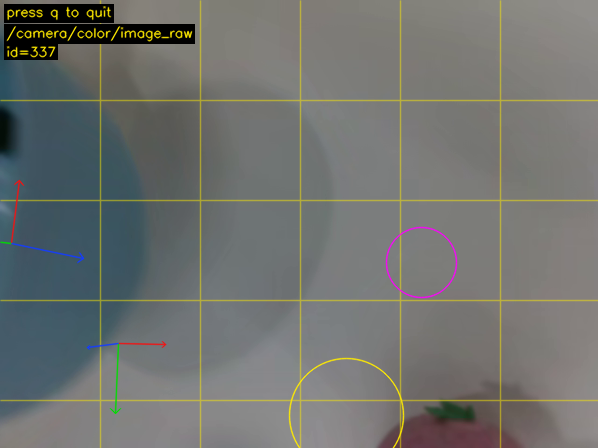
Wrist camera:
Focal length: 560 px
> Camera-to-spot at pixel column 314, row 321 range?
26.6 cm
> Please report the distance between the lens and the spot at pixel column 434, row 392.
23.8 cm
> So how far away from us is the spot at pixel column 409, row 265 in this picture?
25.4 cm
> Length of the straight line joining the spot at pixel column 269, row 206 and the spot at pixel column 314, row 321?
6.3 cm
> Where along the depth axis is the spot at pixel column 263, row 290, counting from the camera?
27.8 cm
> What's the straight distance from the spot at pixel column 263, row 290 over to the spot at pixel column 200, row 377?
5.3 cm
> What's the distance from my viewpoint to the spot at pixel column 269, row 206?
28.7 cm
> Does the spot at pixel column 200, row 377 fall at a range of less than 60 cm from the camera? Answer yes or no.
yes
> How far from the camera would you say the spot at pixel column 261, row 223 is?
28.6 cm
